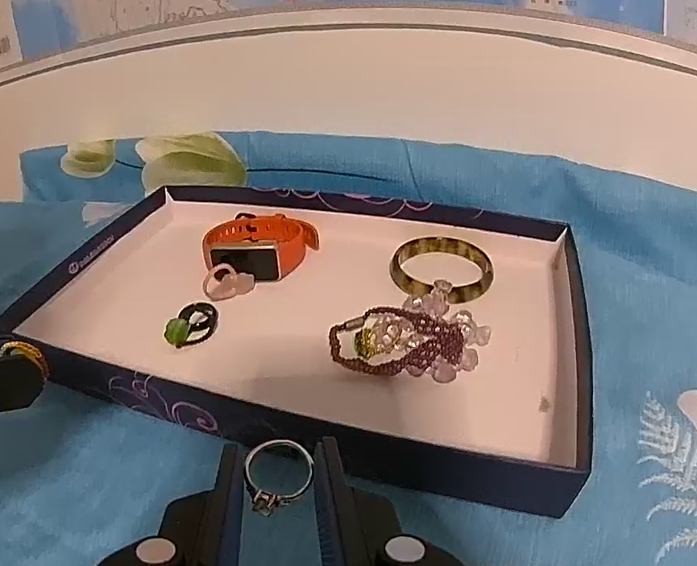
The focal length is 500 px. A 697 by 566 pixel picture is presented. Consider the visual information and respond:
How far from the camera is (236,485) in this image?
0.098m

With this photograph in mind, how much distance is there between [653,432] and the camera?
0.616ft

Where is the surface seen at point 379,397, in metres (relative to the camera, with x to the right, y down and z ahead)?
(0.015, 0.051, 0.216)

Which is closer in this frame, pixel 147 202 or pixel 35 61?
pixel 147 202

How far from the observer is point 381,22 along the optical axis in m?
0.339

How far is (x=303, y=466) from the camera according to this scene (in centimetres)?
18.5

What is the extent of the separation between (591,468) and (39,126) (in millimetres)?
625

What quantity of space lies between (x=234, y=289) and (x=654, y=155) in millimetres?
322

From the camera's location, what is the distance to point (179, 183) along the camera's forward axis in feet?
1.458

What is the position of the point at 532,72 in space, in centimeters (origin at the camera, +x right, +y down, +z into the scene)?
(13.8, -15.5, 32.4)

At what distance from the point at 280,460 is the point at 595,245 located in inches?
10.86

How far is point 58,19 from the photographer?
1.334 ft

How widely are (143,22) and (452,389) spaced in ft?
1.352

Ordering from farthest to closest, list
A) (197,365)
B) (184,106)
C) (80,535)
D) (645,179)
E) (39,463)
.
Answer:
(184,106), (645,179), (197,365), (39,463), (80,535)

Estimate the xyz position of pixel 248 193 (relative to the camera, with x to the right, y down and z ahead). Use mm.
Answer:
(-70, -65, 347)

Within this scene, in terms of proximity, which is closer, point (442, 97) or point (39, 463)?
point (39, 463)

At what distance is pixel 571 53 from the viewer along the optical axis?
0.305 m

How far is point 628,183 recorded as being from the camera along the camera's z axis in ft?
1.068

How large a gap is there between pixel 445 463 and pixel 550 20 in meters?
0.307

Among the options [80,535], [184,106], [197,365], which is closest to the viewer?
[80,535]

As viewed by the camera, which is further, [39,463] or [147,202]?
[147,202]

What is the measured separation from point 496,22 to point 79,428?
368 mm

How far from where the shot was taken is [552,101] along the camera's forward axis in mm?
330
